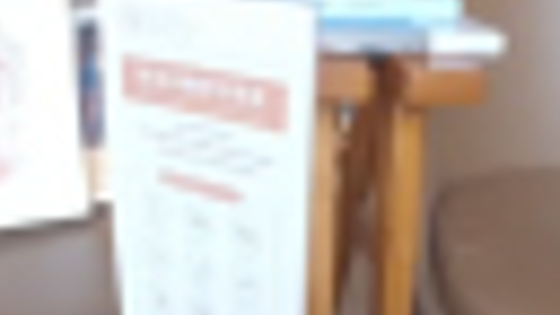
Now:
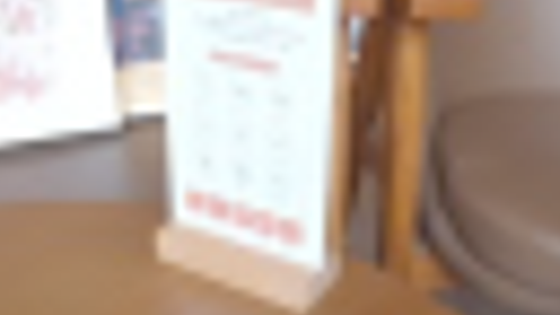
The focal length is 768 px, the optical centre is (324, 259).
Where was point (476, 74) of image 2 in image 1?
[477, 151]
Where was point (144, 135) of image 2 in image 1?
[115, 224]
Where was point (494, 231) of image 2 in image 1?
out of view
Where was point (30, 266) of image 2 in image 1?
out of view
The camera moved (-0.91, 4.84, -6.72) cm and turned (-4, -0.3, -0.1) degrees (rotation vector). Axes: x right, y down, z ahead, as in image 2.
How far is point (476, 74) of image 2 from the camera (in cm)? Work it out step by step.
In image 1: (477, 151)
Lens distortion: too large to triangulate
Depth ≈ 100.4 cm
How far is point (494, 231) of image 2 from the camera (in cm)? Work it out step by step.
In image 1: out of view, so can't triangulate
Depth ≈ 73.8 cm
